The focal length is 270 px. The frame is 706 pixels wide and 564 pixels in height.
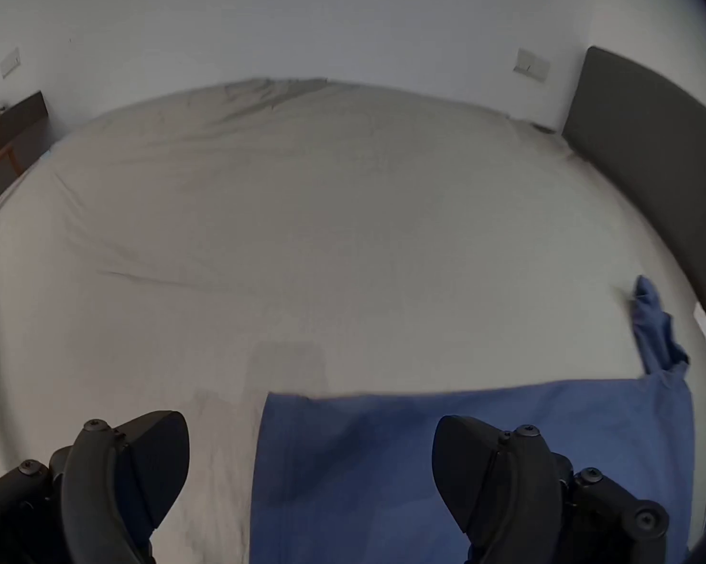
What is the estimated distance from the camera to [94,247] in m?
0.205

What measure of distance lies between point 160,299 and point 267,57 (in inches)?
35.68

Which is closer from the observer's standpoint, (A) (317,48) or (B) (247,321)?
(B) (247,321)

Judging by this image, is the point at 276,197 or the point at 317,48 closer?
the point at 276,197

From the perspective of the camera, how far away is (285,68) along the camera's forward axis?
2.316 feet

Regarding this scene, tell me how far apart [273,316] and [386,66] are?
957mm

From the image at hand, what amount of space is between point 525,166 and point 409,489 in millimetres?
610

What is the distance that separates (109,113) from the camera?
0.586 meters

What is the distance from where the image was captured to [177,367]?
0.151 metres

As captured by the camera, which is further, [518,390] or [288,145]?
[288,145]

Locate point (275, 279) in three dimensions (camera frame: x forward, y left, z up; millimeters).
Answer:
(210, 62, 2)

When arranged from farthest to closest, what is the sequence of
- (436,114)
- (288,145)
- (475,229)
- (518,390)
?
(436,114) > (288,145) > (475,229) > (518,390)

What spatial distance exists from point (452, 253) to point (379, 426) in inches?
7.00

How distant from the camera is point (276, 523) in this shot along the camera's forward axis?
0.336 feet

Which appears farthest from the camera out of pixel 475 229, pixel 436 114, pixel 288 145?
pixel 436 114

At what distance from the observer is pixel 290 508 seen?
10.9cm

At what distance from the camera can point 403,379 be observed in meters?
0.171

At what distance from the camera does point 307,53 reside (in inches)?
26.71

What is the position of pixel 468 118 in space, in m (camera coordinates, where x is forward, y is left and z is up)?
(0.665, -0.351, 0.470)

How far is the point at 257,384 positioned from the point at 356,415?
0.064m

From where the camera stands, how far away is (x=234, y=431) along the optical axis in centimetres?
13.4

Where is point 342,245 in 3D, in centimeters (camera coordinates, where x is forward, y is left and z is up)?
(24.4, 1.0, 3.3)

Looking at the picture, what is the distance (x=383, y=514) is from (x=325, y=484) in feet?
0.125
